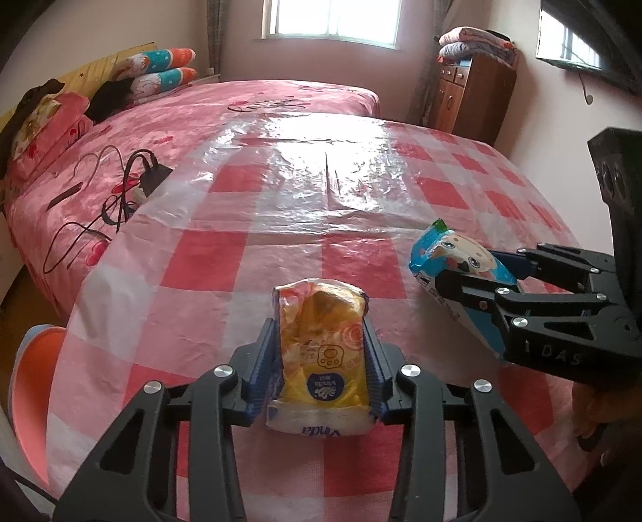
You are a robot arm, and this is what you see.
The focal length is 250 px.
nearer the camera? the spot at pixel [431, 252] or the spot at pixel [413, 98] -> spot at pixel [431, 252]
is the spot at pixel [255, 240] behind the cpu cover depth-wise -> Cpu cover not found.
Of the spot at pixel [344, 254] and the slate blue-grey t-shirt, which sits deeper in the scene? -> Not found.
Range to the yellow tissue pack in inches? Digits only. -> 4.0
